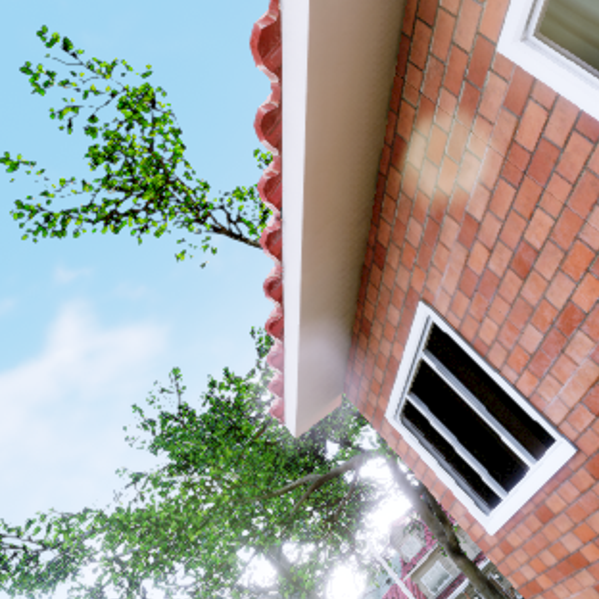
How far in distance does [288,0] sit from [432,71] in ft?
2.68

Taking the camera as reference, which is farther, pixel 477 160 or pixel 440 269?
pixel 440 269

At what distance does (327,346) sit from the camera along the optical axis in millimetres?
5404

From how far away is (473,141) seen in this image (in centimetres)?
303

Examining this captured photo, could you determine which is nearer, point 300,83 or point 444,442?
point 300,83

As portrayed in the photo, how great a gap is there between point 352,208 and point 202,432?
937 inches

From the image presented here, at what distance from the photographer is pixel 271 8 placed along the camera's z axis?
2766 mm

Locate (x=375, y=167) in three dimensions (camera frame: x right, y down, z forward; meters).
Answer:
(0.50, -0.85, 3.83)

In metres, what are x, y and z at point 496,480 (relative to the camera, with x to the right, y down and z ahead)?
(1.68, 1.52, 5.10)

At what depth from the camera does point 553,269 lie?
9.90 ft

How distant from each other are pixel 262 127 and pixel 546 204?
1.62 meters

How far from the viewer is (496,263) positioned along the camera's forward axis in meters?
3.38

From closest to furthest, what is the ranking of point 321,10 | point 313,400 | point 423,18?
1. point 321,10
2. point 423,18
3. point 313,400

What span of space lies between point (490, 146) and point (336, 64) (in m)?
0.87

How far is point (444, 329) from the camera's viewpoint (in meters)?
4.17

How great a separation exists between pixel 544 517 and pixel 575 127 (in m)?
3.11

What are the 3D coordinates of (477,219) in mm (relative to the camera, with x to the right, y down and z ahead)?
(1010, -454, 3322)

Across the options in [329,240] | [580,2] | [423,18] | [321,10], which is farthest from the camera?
[329,240]

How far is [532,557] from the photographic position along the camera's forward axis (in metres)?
4.91

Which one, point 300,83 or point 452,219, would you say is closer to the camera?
point 300,83

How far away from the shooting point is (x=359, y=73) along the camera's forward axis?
10.1ft

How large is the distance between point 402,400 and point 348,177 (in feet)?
8.09

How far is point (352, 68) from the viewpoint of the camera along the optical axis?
9.91 ft
